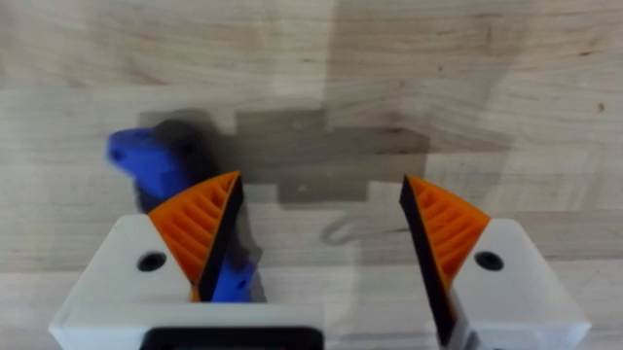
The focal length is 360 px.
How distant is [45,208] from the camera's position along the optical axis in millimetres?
237

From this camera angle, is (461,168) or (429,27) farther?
(461,168)

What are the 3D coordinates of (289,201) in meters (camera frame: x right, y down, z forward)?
(-0.017, 0.021, 0.238)

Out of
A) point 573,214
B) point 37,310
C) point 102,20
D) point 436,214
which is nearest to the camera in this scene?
point 436,214

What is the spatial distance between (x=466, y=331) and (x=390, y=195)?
0.15 meters

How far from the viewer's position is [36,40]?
0.18m

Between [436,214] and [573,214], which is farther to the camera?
[573,214]

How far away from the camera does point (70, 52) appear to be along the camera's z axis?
0.19 m

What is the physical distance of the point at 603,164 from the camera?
9.01 inches

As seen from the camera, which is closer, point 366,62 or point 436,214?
point 436,214

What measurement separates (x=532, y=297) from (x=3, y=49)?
10.24 inches

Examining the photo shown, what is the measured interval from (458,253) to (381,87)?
0.371 feet

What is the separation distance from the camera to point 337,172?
22.8 cm

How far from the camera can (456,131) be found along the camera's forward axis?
21.5 centimetres

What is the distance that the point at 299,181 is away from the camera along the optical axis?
0.23 metres

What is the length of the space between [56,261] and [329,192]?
0.21 metres

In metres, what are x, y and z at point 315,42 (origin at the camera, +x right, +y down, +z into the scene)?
(0.000, -0.068, 0.188)

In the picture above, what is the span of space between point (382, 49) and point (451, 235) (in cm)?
11.0

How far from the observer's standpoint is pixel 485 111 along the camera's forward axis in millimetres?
209

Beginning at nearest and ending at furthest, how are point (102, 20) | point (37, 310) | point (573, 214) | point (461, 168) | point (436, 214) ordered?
point (436, 214) → point (102, 20) → point (461, 168) → point (573, 214) → point (37, 310)

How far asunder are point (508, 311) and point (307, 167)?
5.86 inches

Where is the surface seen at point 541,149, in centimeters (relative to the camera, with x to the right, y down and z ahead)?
(14.1, -1.3, 22.2)

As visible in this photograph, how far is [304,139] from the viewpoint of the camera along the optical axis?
216 mm
